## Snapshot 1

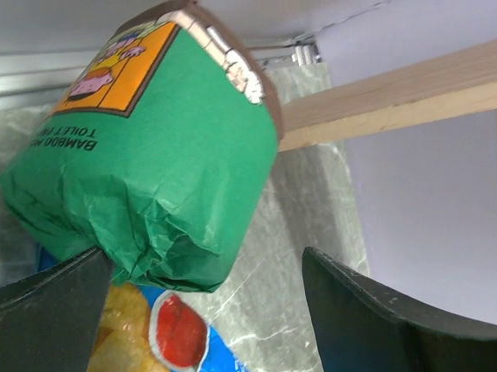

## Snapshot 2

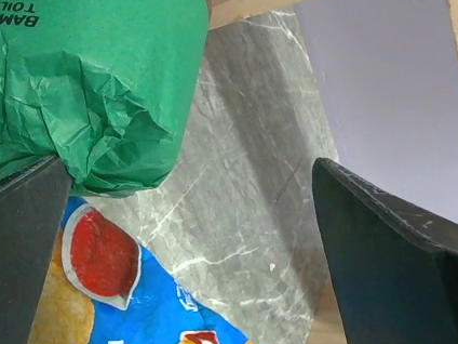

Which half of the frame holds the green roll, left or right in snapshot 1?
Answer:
left
